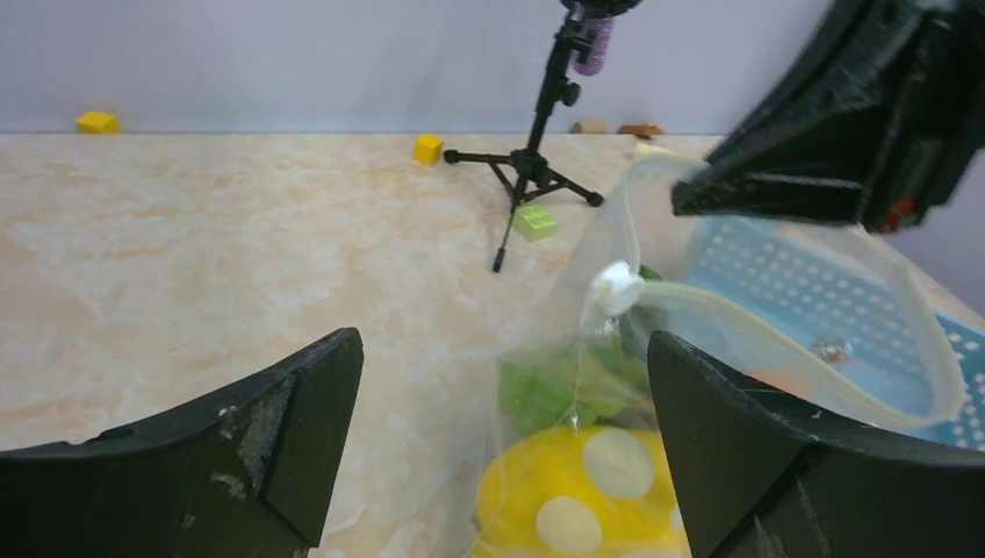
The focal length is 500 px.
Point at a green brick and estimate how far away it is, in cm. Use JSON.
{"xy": [534, 223], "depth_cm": 52.8}
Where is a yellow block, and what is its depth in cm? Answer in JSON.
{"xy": [96, 122], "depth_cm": 50.9}
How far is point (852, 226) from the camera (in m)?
0.226
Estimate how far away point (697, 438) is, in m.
0.109
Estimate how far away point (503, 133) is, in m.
0.703
